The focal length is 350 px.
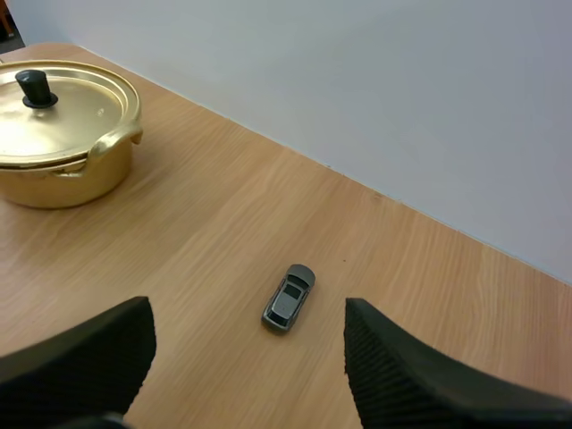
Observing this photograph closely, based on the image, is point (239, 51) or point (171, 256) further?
point (239, 51)

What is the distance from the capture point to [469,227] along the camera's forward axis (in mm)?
395

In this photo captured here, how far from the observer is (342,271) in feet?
1.116

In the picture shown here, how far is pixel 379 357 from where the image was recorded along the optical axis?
0.084 meters

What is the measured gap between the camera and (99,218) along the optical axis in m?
0.335

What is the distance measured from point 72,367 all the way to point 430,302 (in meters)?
0.321

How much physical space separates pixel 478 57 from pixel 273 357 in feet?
0.981

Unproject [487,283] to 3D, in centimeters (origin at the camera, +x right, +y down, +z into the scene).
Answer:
(20.8, 6.9, 36.0)

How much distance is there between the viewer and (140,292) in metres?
0.292

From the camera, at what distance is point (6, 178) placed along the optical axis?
28.1 cm

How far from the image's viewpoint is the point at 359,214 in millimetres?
395

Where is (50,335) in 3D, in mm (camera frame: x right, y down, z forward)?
(-180, 89, 259)

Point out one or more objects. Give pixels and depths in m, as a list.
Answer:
- table (223, 223): 0.355 m
- small grey car (290, 309): 0.281 m

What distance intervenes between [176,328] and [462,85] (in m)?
0.322

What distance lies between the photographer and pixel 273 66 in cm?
38.8

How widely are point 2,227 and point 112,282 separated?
120mm

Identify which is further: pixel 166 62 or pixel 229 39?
pixel 166 62

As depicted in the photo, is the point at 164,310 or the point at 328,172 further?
the point at 328,172
